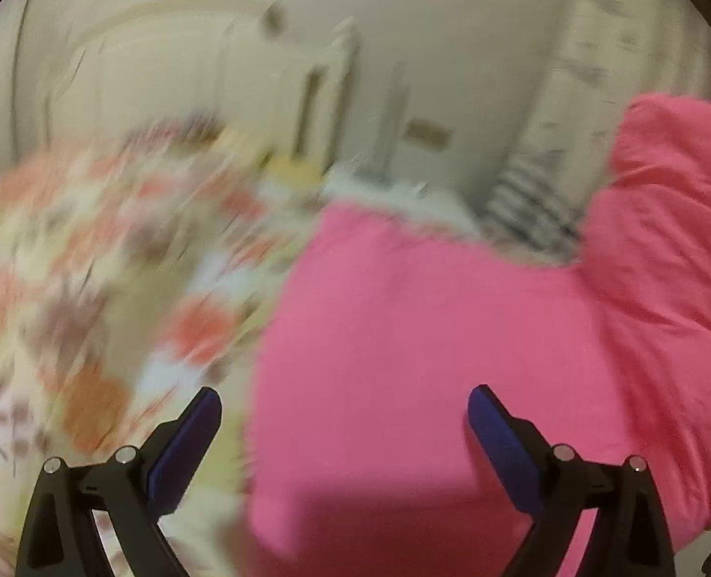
Pixel column 121, row 99 sits eighty-three centimetres from the camera.
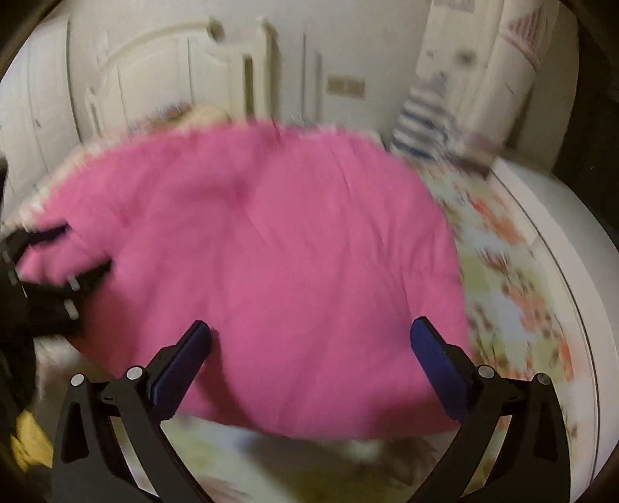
Pixel column 211, row 74 sits eighty-seven centimetres from the camera.
